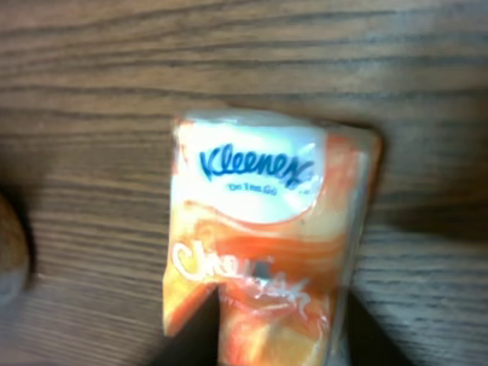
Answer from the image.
<question>would 2 cm of forward travel leave the gripper short of the long orange package at (x=272, y=172)</question>
<answer>No</answer>
<question>With depth held fixed, what translation aligns the gripper with the long orange package at (x=272, y=172) (centimeters)?</question>
<answer>0.3 cm to the left / 3.1 cm up</answer>
